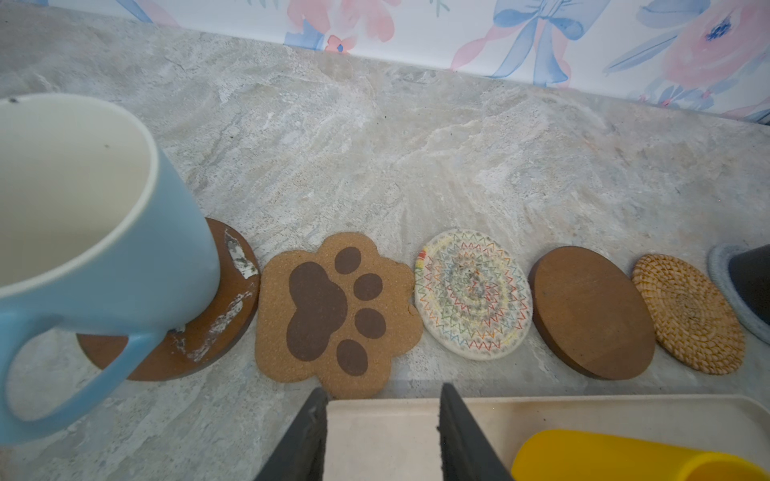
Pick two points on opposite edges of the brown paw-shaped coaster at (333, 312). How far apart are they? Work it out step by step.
Actual size ≈ 11.9 cm
Opposite edges: (259, 309), (421, 320)
Size in the image = √((421 − 259)² + (320 − 309)²) = 162 px
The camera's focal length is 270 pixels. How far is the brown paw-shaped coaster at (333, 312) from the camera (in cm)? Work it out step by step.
Distance = focal length × actual size / size in the image = 270 × 11.9 / 162 = 19.8 cm
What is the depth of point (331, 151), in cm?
27.6
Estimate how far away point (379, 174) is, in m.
0.273
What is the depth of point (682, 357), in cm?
23.1
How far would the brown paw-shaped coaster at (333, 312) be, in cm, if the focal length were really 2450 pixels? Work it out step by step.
Distance = focal length × actual size / size in the image = 2450 × 11.9 / 162 = 180.0 cm
